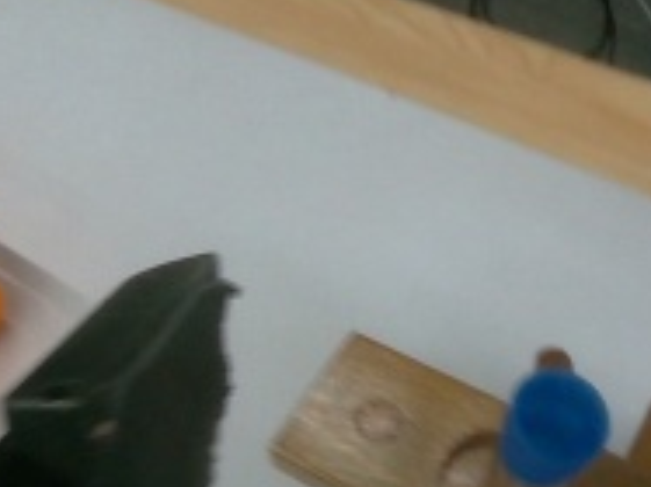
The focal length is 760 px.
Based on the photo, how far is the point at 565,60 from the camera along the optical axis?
1.311 feet

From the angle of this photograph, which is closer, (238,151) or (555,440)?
(555,440)

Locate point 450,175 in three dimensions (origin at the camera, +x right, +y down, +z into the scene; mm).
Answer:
(55, -29, 325)

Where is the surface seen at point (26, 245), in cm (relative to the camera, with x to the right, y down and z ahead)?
(-12.1, 0.1, 32.6)

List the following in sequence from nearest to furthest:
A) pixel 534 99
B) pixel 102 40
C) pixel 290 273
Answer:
pixel 290 273 → pixel 534 99 → pixel 102 40

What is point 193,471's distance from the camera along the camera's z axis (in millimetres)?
84

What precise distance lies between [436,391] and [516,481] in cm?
3.9

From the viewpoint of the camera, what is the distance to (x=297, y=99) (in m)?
0.37

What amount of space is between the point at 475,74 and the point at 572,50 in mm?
1075

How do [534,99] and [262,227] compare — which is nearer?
[262,227]

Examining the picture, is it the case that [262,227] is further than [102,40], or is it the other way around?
[102,40]

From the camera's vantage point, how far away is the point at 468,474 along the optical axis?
154mm

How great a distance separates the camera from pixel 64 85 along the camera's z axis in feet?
1.29

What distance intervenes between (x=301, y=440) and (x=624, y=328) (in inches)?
6.11

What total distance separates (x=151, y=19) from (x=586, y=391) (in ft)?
1.19

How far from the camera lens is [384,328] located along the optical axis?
10.99 inches

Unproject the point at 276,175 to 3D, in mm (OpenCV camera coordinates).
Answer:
(-20, -29, 337)

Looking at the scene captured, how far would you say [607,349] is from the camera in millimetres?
262

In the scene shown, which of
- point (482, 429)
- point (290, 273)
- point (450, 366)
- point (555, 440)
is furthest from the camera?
point (290, 273)

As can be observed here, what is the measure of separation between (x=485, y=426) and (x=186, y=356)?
96 millimetres

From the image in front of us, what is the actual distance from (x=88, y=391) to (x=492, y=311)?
0.23 metres

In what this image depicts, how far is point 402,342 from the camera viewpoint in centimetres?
27.4

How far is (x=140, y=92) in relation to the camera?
0.38 m
